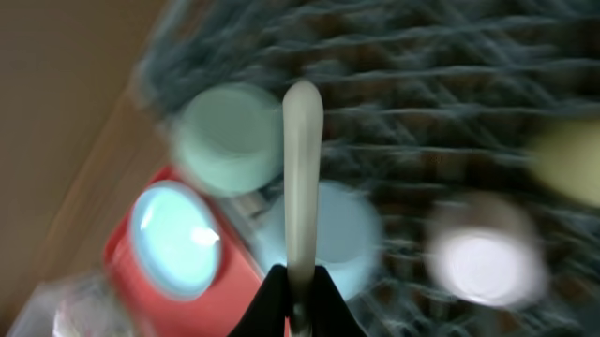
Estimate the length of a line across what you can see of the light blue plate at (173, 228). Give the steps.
True span ≈ 18.4 cm
Opposite edges: (148, 189), (205, 290)
Apparent span = √((205 − 148)² + (290 − 189)²) = 116 px
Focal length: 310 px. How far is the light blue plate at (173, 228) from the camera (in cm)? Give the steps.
Depth = focal length × true span ÷ apparent span = 310 × 18.4 ÷ 116 = 49.2 cm
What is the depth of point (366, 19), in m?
0.315
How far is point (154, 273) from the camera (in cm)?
52.2
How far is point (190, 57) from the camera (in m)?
0.367
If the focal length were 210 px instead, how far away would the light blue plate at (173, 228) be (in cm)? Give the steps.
Depth = focal length × true span ÷ apparent span = 210 × 18.4 ÷ 116 = 33.3 cm
